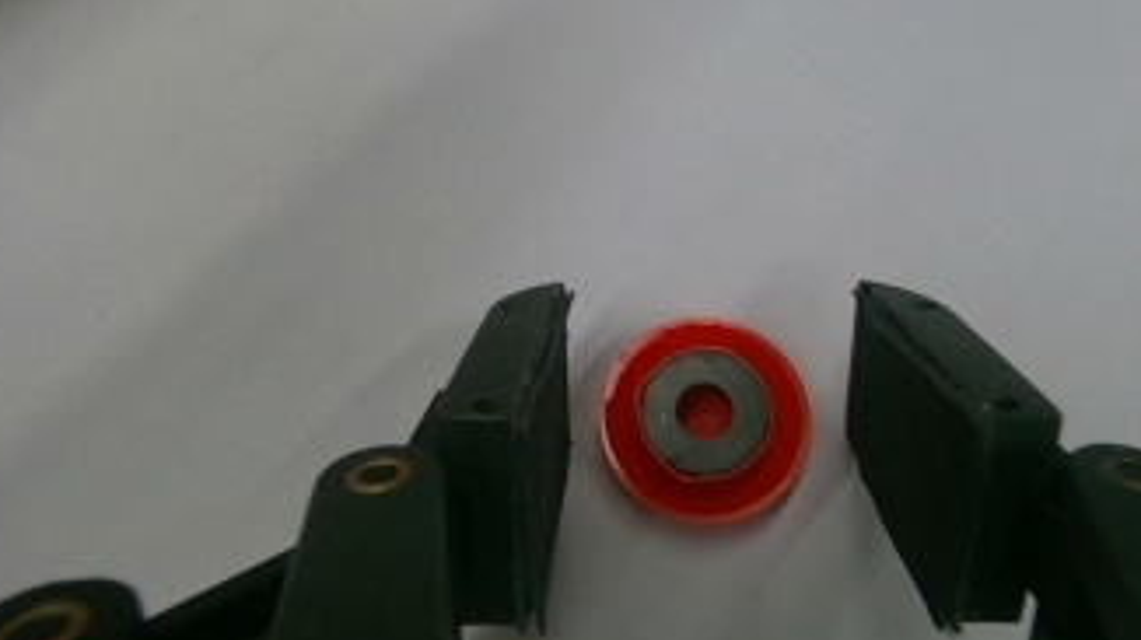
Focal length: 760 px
Question: Please work out how wide the small red disc is. Roughly is fine.
Answer: approximately 3 cm

Question: What is the distance between the camera and the small red disc? Roughly is fine.
Answer: approximately 10 cm

